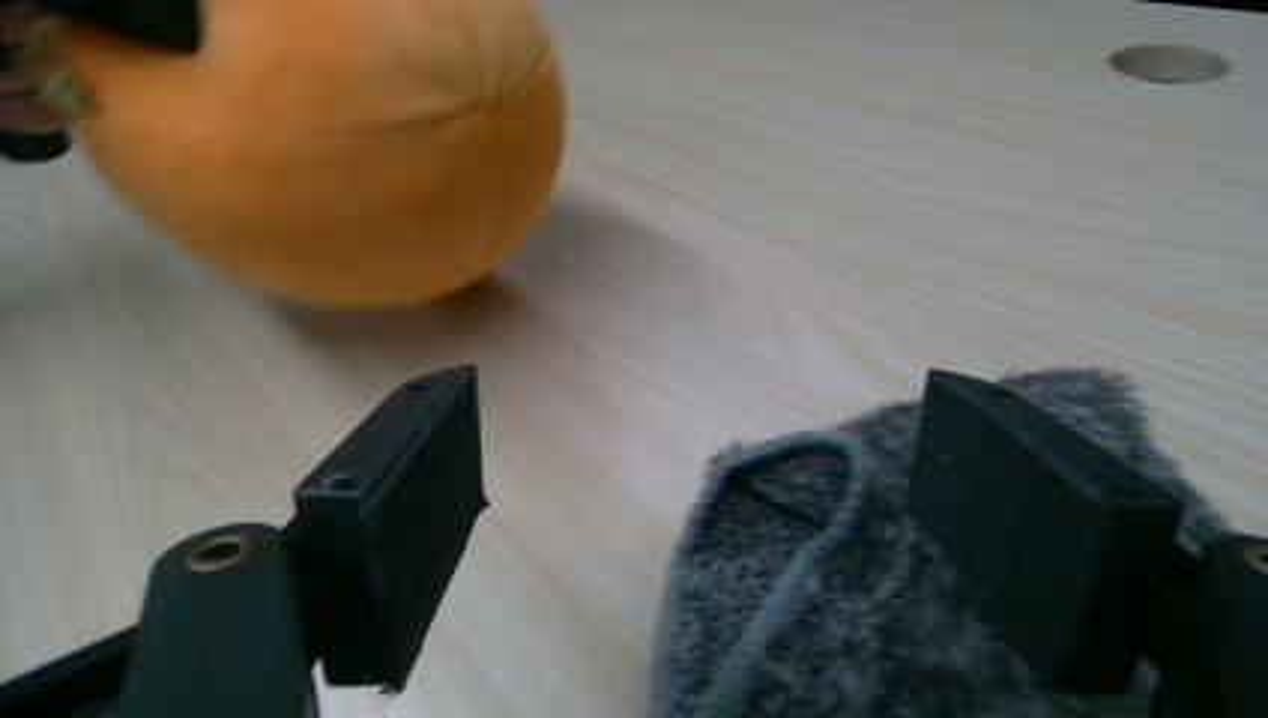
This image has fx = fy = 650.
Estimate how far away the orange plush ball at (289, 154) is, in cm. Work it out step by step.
Physical size ≈ 13.1 cm
Edges: (91, 154), (560, 154)
Size in pixels = 560 - 91 = 469 px
Depth = focal length * physical size / size in pixels = 650 * 13.1 / 469 = 18.2 cm
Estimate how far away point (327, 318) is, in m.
0.259
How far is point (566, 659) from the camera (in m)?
0.151
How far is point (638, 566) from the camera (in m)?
0.166
